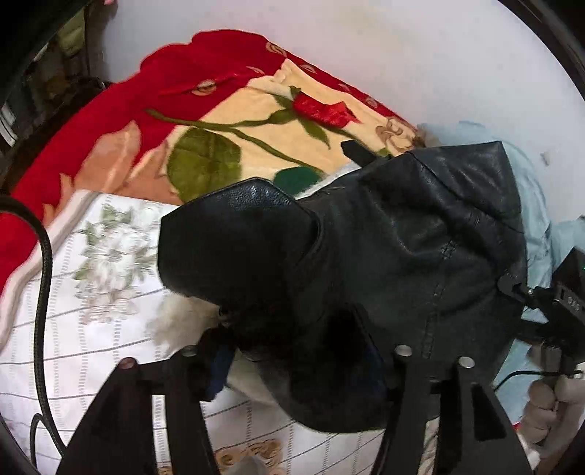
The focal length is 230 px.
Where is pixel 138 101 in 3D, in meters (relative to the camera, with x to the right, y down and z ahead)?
(-0.312, -0.284, 0.289)

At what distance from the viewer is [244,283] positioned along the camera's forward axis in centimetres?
9.1

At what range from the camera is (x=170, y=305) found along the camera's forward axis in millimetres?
219

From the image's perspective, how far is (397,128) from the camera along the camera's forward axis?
571mm

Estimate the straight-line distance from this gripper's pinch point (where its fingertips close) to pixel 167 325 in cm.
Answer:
17.3

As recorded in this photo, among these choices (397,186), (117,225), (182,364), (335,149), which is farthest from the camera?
(335,149)

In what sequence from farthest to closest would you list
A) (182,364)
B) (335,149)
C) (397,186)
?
(335,149), (397,186), (182,364)

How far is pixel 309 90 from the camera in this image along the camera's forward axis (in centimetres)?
48.9

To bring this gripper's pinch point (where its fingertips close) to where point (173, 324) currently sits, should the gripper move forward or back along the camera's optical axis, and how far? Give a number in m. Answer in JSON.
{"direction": "forward", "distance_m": 0.081}

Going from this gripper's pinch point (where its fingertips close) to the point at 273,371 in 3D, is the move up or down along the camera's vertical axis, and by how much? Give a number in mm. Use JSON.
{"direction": "down", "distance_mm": 32}

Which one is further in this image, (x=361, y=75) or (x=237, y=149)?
(x=361, y=75)

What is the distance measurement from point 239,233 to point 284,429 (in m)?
0.26

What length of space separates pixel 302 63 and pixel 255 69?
0.704ft

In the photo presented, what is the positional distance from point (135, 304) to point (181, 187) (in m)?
0.17

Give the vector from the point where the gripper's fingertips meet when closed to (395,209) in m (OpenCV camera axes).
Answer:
(0.076, -0.061, 0.027)

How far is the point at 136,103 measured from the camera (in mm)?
285

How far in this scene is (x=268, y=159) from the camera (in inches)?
13.91

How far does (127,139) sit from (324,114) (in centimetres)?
42.1

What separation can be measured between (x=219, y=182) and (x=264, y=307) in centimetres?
26.1

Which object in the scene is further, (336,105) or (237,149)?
(336,105)

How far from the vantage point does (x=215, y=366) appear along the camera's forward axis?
0.244 ft

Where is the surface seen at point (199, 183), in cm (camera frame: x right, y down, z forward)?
(-14.0, -8.8, 29.2)

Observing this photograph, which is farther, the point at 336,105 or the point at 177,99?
the point at 336,105

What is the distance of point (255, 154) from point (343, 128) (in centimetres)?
24.3

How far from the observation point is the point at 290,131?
39.9 centimetres

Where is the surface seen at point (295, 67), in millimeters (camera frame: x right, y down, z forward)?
(-3, -536, 518)

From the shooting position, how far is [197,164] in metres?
0.30
